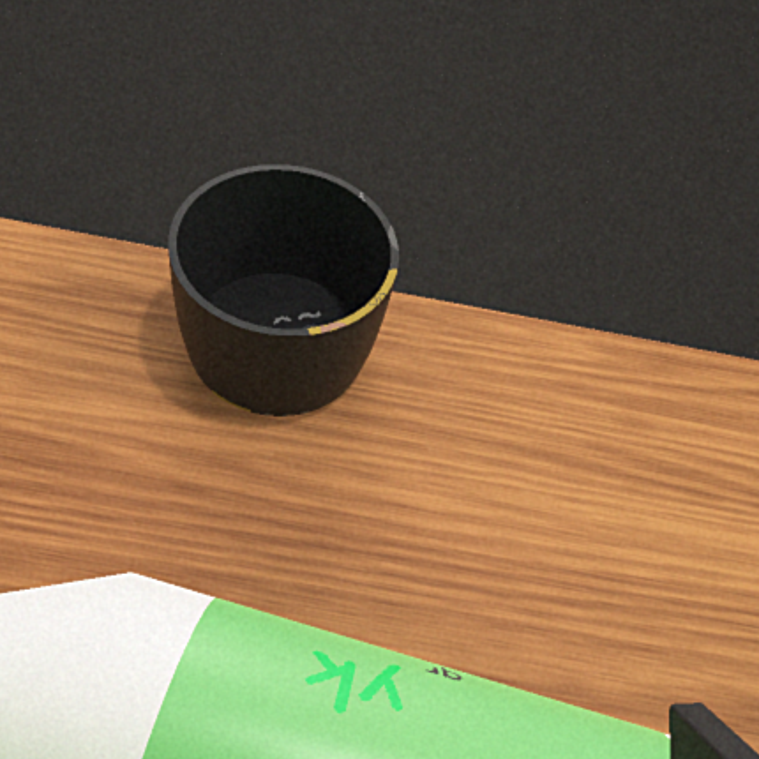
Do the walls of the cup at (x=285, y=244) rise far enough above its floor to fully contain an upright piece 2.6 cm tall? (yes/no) Yes.
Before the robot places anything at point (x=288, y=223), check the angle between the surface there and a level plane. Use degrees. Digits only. 86
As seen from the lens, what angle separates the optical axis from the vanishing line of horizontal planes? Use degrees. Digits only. 54
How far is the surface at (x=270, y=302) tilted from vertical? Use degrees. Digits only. 90
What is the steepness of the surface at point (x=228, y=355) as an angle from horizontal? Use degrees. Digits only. 88
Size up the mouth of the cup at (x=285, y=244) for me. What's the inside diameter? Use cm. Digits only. 5.5
